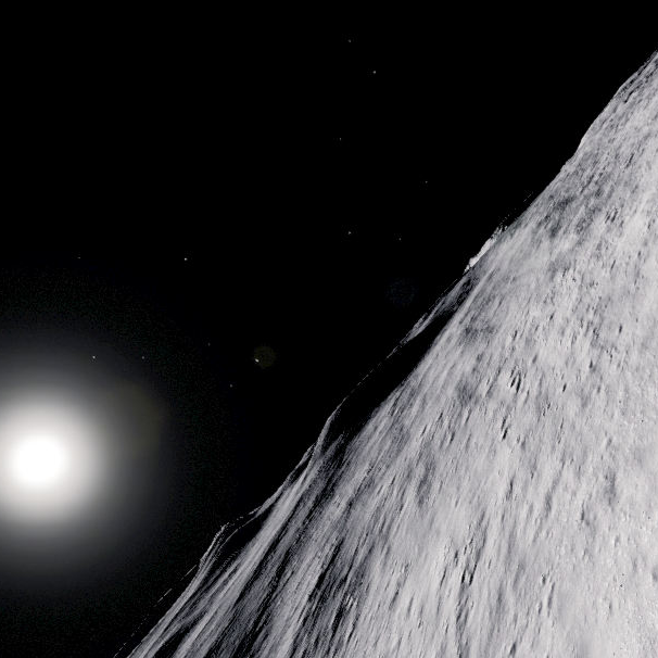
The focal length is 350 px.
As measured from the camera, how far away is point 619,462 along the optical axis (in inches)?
369

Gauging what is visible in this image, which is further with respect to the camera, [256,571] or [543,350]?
[256,571]

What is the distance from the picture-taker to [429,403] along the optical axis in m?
38.4

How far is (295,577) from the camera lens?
43.2 m

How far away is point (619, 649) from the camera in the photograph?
6.86m

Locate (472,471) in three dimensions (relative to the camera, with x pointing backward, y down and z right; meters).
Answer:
(-19.07, 7.81, 7.86)

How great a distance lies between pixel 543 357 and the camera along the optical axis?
1829 cm

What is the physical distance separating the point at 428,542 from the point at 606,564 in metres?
13.3

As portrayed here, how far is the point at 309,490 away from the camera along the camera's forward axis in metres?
74.0

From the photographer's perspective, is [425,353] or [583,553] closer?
[583,553]

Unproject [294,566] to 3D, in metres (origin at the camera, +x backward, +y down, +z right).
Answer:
(-46.68, 31.99, -4.58)

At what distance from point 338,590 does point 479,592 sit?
21346mm

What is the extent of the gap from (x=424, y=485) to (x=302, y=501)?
54.8 meters

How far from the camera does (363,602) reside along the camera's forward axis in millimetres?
23847

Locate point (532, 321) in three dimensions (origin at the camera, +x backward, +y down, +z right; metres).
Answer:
(-23.44, -0.45, 13.63)

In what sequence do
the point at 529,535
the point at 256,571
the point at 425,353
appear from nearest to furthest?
the point at 529,535, the point at 256,571, the point at 425,353

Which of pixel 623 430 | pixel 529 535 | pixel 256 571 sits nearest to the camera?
pixel 623 430

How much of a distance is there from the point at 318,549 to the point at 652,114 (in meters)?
53.9

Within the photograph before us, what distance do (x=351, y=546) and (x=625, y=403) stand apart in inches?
1181

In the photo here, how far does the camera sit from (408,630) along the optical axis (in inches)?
656

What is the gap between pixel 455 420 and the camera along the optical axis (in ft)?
88.4

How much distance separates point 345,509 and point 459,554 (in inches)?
1178

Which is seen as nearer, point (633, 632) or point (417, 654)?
point (633, 632)
